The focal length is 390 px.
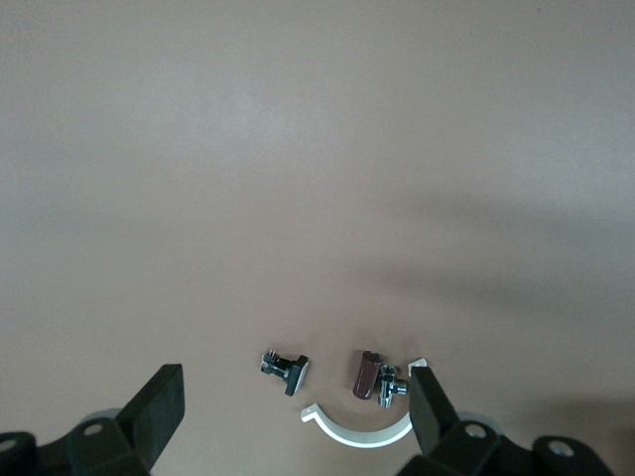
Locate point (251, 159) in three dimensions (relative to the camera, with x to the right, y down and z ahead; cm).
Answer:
(-9.2, -11.1, 51.2)

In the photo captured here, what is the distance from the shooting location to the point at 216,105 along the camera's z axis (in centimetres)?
50.2

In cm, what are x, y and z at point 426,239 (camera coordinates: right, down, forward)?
(13.9, -0.4, 50.8)

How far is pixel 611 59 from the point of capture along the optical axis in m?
0.44

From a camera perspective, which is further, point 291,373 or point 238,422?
point 238,422

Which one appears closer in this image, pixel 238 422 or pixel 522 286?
pixel 522 286

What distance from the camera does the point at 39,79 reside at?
0.52m

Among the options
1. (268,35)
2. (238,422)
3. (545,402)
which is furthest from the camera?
(238,422)

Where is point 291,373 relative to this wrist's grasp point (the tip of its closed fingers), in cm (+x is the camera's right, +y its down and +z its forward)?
(-3.1, 12.3, 37.9)

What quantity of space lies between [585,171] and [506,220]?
10.9 cm

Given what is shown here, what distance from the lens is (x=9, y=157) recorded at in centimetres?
54.8

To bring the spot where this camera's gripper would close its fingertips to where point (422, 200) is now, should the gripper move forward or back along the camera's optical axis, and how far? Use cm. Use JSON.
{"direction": "forward", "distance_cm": 33.5}

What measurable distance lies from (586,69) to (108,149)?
617 mm

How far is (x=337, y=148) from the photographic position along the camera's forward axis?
0.50 metres

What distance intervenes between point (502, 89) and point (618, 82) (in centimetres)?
12.9

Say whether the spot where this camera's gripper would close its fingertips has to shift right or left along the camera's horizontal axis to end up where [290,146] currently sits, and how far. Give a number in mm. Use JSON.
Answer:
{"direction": "left", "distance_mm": 29}

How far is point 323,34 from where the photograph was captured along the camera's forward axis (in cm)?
47.1

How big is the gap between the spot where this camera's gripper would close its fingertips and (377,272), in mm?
371

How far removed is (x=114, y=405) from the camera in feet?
2.02

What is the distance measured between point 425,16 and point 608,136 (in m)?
0.26

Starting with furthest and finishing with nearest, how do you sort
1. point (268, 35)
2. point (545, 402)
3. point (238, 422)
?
point (238, 422) > point (545, 402) > point (268, 35)

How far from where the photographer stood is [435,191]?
49.5 cm

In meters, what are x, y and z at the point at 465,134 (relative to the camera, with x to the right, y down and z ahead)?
(0.181, -0.134, 0.476)

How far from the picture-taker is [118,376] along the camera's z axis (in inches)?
23.81

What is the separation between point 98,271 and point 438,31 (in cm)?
56.9

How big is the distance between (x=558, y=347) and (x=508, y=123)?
1.009 feet

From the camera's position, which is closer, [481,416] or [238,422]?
[481,416]
